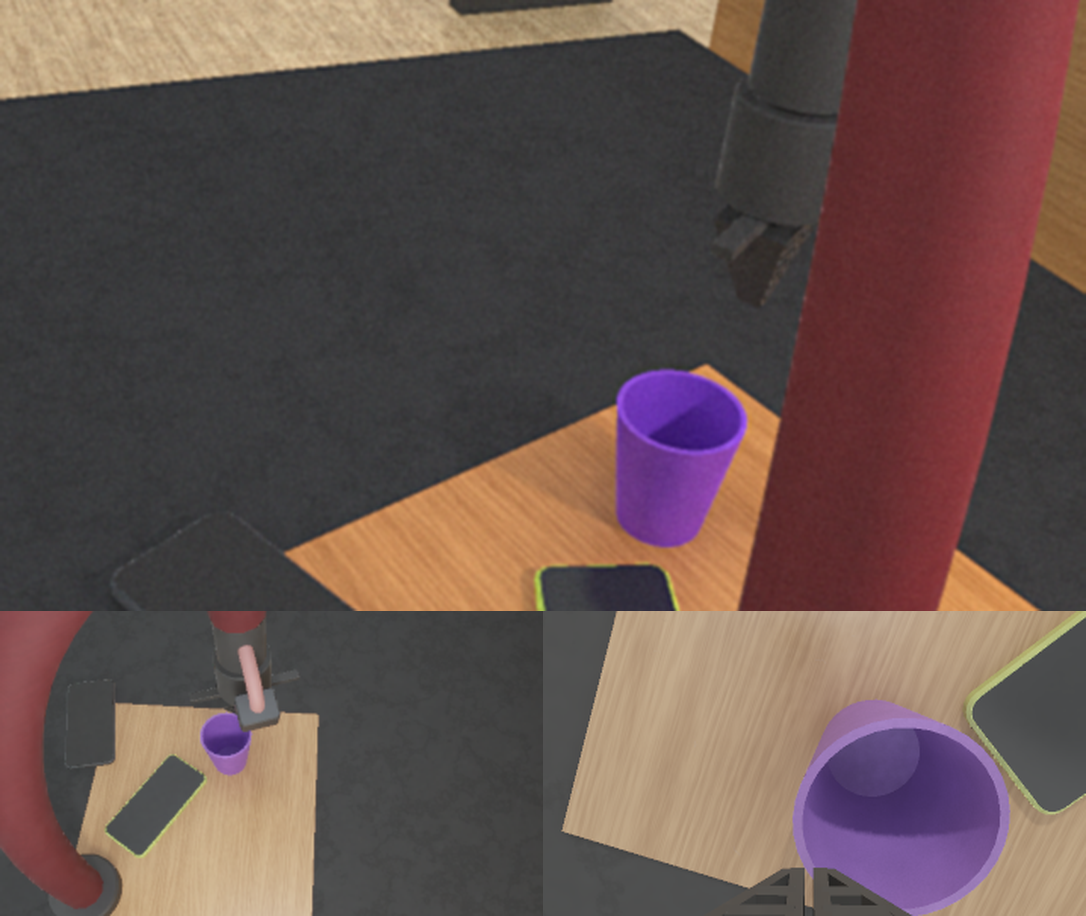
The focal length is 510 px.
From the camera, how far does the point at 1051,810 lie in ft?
0.776

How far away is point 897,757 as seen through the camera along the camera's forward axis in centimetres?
23.2

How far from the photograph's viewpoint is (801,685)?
0.737 ft

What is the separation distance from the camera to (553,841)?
0.251 m

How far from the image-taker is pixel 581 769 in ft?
0.775

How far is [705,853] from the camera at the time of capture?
251 millimetres

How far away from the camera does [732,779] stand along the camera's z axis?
23.9 centimetres

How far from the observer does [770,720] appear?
0.230 metres

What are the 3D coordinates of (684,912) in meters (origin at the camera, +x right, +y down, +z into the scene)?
(-0.065, 0.074, 0.264)

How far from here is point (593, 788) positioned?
9.42 inches
